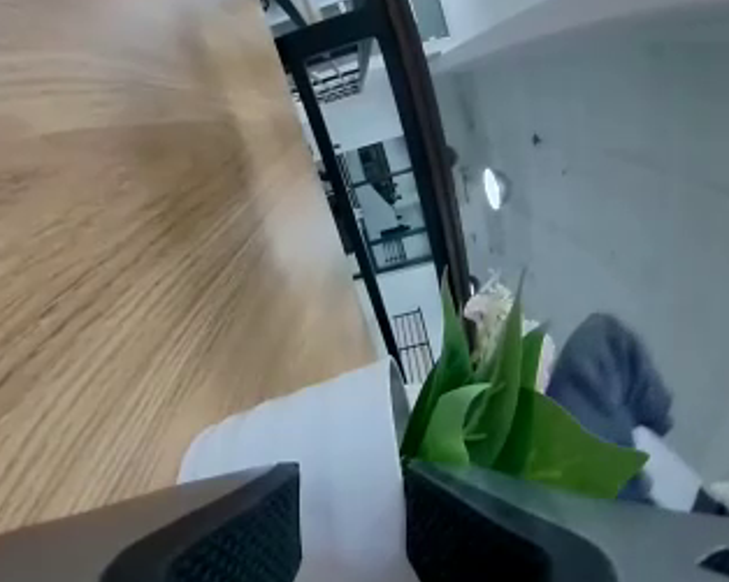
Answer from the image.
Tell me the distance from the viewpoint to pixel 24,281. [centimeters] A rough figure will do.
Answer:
About 9 cm
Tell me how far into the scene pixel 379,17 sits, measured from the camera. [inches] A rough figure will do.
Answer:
About 22 in
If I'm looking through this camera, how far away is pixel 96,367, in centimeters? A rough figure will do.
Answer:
About 11 cm
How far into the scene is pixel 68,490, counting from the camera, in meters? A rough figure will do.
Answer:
About 0.08 m
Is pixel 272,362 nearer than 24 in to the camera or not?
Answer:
Yes
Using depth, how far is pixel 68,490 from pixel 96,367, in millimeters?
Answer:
About 44 mm
